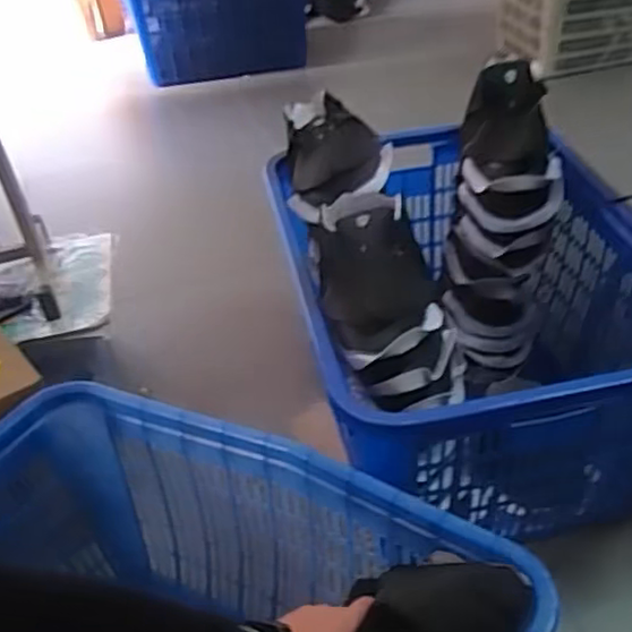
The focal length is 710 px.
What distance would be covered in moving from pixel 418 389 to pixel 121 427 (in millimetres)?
421

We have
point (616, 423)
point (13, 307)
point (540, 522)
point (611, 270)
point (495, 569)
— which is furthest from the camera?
point (13, 307)

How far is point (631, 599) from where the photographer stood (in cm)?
104.9

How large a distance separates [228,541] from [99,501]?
0.208 meters

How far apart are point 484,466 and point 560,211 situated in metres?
0.626

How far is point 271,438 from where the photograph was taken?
0.888 metres

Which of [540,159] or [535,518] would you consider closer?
[535,518]

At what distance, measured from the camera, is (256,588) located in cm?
105.0

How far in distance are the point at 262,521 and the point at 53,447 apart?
314mm

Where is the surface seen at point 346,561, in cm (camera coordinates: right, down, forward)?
(4.0, 33.0, 91.1)

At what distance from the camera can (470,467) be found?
0.975 metres

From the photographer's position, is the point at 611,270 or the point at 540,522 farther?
the point at 611,270

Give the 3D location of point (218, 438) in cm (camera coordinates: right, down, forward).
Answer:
(-12.7, 16.3, 91.9)

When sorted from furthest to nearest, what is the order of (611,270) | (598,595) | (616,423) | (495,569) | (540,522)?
(611,270), (540,522), (598,595), (616,423), (495,569)

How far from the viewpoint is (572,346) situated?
1.410m

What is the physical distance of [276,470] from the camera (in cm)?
89.4

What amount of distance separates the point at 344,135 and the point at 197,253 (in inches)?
28.30

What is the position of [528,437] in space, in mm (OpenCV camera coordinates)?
(294, 170, 953)

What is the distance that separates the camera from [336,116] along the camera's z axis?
1.358m

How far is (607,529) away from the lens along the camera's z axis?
115.6cm

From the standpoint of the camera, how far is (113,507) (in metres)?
1.083

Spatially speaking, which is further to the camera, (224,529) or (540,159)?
(540,159)

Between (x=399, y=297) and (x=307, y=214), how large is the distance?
16.15 inches
